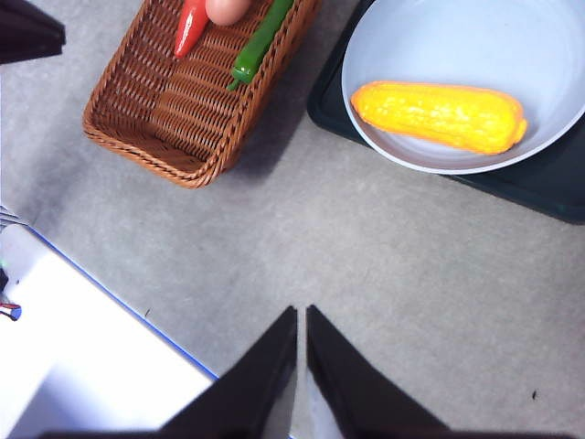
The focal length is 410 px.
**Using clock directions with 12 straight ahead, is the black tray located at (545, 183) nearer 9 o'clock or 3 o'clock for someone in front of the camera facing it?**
9 o'clock

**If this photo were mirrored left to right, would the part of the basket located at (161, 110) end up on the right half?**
Yes

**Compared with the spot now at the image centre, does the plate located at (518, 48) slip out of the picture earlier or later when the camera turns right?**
Later

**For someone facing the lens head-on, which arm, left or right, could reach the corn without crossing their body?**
Left

